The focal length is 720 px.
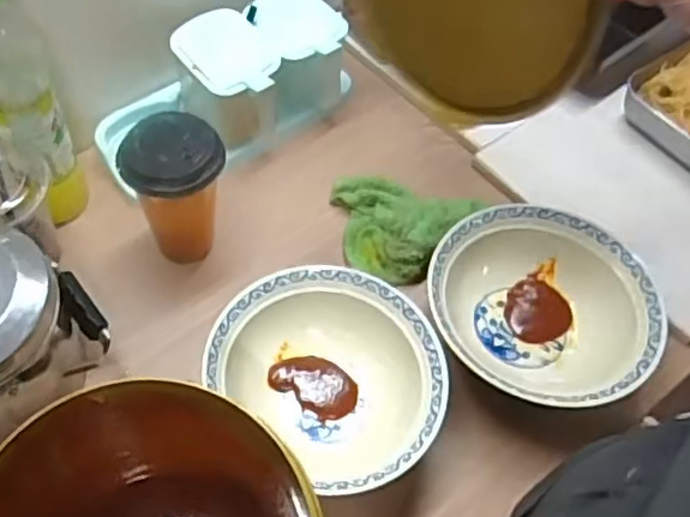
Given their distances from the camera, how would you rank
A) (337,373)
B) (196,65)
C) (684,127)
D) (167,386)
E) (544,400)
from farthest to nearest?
1. (684,127)
2. (196,65)
3. (337,373)
4. (544,400)
5. (167,386)

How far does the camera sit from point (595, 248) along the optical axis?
67.0 cm

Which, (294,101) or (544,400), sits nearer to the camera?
(544,400)

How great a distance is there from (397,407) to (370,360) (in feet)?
0.148

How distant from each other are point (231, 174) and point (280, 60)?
0.413 ft

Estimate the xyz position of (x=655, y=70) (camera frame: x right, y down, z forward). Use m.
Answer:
(0.327, -0.203, 0.811)

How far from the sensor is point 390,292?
24.14 inches

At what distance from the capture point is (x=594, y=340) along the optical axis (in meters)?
0.656

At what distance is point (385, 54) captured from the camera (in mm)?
702

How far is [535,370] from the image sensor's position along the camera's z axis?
650mm

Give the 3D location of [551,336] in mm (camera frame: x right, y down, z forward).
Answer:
(178, 67, 667)

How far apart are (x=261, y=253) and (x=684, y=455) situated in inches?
17.97

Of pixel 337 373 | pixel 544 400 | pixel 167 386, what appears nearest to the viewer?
pixel 167 386

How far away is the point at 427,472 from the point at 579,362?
16.3 centimetres

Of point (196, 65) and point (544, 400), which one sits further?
point (196, 65)

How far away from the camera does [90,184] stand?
751 mm

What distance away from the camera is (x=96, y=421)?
1.444ft

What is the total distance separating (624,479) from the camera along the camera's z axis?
0.391 m

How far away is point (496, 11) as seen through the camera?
23.57 inches

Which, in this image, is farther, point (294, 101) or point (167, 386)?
point (294, 101)

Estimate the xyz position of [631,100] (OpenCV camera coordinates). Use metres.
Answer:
(0.299, -0.169, 0.802)

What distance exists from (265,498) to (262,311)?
15.4 centimetres

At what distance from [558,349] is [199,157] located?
35.1 cm
